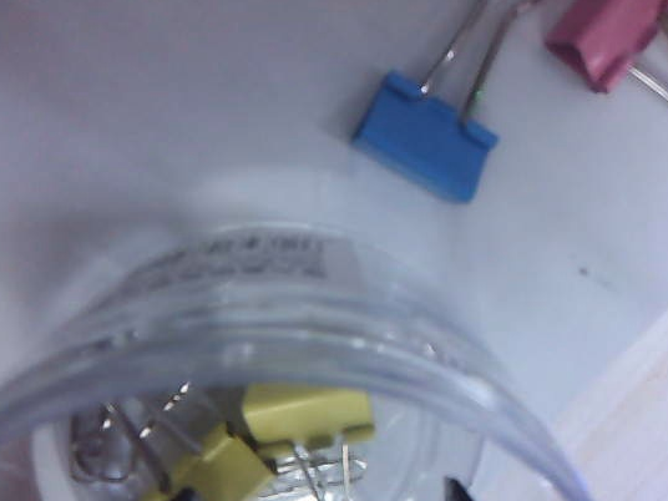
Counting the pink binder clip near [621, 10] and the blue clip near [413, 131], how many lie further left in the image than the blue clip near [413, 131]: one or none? none
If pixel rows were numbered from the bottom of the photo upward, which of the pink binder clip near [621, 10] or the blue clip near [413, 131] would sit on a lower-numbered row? the blue clip
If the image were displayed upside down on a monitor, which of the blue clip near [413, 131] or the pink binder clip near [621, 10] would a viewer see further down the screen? the pink binder clip
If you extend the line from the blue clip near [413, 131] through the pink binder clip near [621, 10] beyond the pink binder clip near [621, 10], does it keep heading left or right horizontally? right
